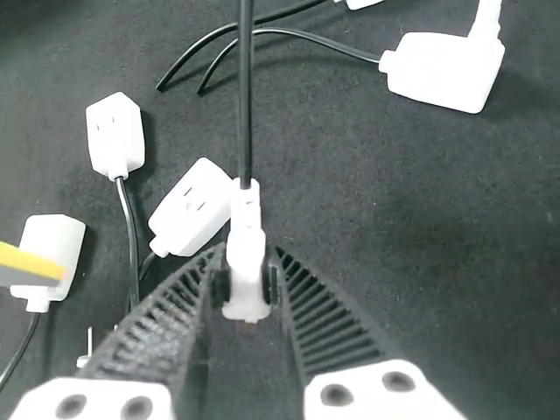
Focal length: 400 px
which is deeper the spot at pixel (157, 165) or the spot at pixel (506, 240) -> spot at pixel (157, 165)
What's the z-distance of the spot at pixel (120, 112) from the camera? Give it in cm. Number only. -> 24.5
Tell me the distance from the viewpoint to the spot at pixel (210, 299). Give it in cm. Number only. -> 10.7
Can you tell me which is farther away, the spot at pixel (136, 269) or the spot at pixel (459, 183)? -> spot at pixel (136, 269)
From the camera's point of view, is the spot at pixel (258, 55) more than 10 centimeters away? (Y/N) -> Y
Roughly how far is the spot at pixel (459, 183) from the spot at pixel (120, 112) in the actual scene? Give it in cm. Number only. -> 19.5
